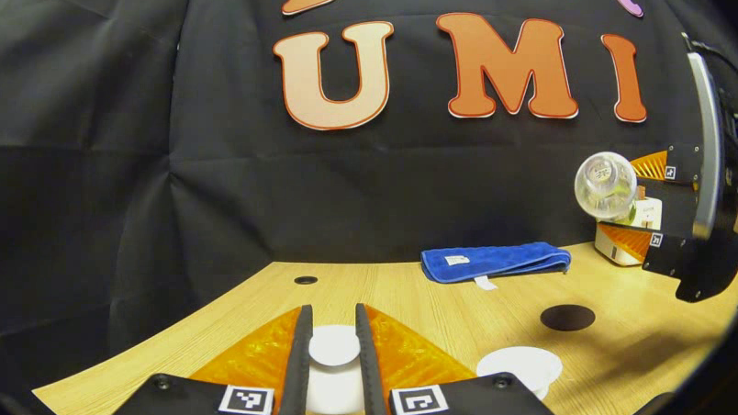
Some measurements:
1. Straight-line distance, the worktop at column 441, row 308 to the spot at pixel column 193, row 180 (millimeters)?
About 666 millimeters.
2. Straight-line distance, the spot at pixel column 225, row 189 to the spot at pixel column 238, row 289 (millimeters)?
About 300 millimeters.
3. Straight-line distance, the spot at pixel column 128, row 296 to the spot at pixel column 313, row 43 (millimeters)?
About 831 millimeters.
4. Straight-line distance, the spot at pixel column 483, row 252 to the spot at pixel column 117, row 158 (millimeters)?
About 883 millimeters.
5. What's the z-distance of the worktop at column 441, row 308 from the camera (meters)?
About 0.499 meters.
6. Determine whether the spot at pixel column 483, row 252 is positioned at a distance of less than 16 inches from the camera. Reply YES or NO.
NO.
